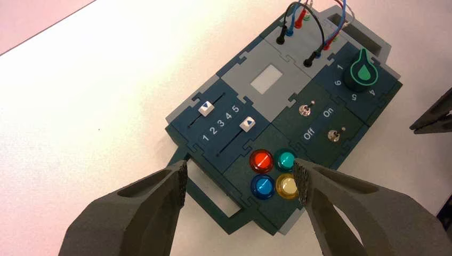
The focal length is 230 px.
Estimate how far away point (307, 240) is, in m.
0.36
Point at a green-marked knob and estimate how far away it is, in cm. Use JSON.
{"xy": [361, 72], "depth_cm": 34.3}
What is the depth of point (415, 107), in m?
0.44
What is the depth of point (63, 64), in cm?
40.9
